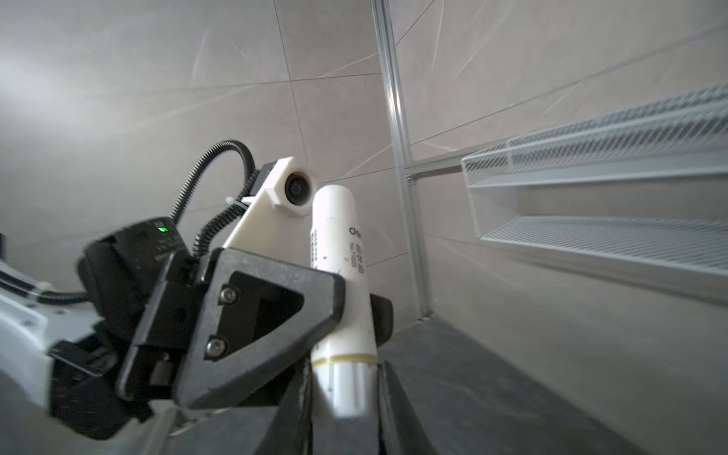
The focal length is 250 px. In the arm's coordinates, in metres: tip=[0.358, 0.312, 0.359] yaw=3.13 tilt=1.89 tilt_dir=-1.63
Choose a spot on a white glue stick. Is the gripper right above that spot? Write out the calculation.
White glue stick: at (345, 354)
Going straight down, the gripper lands at: (345, 373)
Gap right in the picture ≈ 0.002 m
Gap up in the picture ≈ -0.009 m (measured parallel to the ground, though from here the point appears above the landing spot)
Picture right, in the arm's axes = (cos(yaw), sin(yaw)) = (cos(3.13), sin(3.13)) = (-1.000, 0.012)
Picture up, in the arm's axes = (-sin(yaw), cos(yaw)) = (-0.012, -1.000)
Move = gap right * picture right + gap up * picture up = 0.002 * (-1.000, 0.012) + (-0.009) * (-0.012, -1.000) = (-0.002, 0.009) m
New position = tip + move = (0.358, 0.312) + (-0.002, 0.009) = (0.356, 0.321) m
Length of the move = sqrt((-0.002)^2 + 0.009^2) = 0.009 m
Lined up (within 0.02 m)? 0.009 < 0.02, so yes
